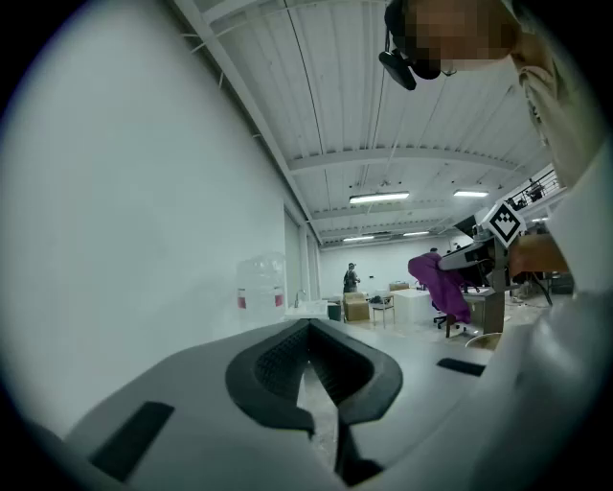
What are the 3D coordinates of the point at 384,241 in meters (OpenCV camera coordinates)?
(2.766, -0.163, 4.844)

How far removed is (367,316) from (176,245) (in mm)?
4220

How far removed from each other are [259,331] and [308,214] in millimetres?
3657

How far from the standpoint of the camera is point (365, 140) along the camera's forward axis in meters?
1.744

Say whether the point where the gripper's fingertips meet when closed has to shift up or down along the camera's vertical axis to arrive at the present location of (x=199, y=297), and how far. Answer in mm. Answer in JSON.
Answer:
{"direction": "down", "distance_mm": 226}

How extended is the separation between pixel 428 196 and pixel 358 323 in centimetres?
379.6

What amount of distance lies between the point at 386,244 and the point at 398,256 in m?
0.641

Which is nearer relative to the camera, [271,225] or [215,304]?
[215,304]

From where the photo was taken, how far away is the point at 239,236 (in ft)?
3.636

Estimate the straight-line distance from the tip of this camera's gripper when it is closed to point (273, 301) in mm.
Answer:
694

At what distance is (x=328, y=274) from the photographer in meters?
4.982

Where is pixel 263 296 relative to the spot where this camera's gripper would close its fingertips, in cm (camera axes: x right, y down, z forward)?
(-23.9, 21.6, 61.0)

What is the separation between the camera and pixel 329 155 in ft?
6.525

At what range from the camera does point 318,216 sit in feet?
12.863

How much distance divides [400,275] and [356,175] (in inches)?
155.80

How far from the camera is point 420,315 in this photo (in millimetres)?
2645

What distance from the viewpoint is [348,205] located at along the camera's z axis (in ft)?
11.975

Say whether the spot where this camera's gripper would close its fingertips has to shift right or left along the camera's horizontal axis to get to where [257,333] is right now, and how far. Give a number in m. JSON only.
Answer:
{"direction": "left", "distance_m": 0.041}

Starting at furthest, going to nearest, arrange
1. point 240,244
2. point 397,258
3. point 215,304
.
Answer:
point 397,258 → point 240,244 → point 215,304

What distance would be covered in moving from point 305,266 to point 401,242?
3702mm

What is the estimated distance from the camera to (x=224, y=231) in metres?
0.932

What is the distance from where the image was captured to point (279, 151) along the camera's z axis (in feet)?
5.543

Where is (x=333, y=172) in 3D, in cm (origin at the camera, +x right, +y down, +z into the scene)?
(46.9, -132.6, 241.4)

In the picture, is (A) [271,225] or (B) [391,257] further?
(B) [391,257]

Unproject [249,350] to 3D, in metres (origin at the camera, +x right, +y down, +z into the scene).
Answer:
(-0.030, 0.055, 0.063)

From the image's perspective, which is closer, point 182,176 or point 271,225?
point 182,176

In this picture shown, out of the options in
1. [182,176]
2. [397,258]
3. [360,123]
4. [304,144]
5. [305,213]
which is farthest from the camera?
[397,258]
